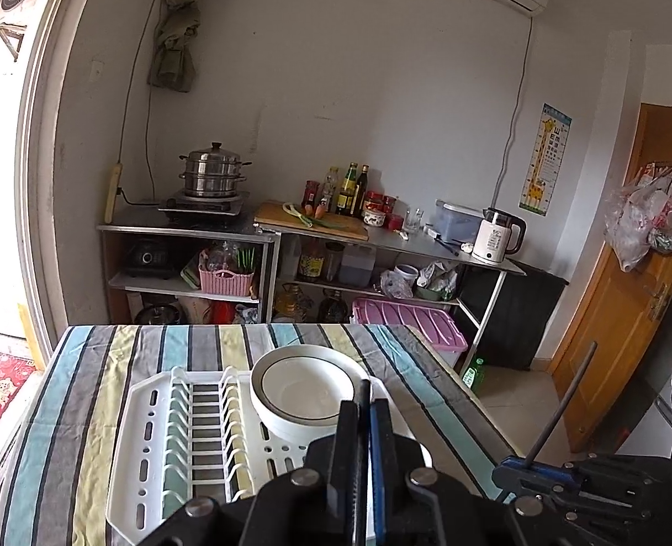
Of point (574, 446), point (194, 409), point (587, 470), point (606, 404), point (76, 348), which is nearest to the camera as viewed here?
point (587, 470)

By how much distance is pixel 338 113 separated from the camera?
1518mm

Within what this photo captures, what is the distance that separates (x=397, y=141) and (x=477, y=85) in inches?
22.05

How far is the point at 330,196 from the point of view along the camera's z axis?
1.63 metres

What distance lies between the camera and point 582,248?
1.66 meters

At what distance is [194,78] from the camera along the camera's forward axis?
1350 mm

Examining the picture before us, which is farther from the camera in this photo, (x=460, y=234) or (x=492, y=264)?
(x=460, y=234)

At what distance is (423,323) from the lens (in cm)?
160.3

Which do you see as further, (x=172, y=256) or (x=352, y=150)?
(x=352, y=150)

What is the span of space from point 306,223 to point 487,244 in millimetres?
765

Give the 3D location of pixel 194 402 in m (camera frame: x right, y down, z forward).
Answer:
(-0.202, 0.173, 0.421)

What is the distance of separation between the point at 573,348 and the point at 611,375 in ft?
1.84

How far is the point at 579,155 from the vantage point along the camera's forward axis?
1658 millimetres

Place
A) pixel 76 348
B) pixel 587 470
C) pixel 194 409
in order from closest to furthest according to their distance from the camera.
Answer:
pixel 587 470, pixel 194 409, pixel 76 348

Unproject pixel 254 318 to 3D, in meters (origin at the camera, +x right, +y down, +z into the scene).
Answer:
(-0.363, 0.194, 1.466)

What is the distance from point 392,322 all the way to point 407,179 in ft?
2.37

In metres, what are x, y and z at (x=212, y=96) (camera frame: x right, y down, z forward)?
(-0.597, -0.864, 1.407)

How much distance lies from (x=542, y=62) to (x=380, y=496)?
221.8cm

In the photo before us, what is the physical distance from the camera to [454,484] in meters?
0.07

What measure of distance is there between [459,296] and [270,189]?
1.15 meters

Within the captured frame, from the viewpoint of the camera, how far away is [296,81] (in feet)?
4.73

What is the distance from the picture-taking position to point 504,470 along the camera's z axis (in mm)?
170

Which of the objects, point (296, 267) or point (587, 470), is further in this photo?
point (296, 267)
